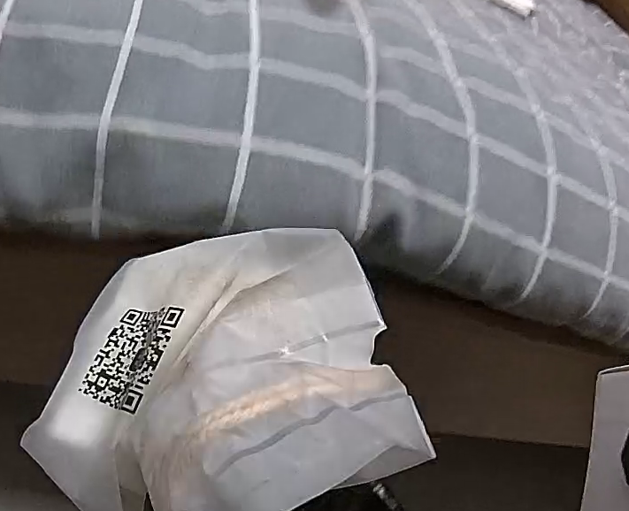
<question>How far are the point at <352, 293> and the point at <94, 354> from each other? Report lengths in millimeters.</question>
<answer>65 mm</answer>
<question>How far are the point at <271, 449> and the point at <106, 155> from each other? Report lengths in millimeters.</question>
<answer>128 mm</answer>
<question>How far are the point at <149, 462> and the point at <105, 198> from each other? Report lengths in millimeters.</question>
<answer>112 mm</answer>
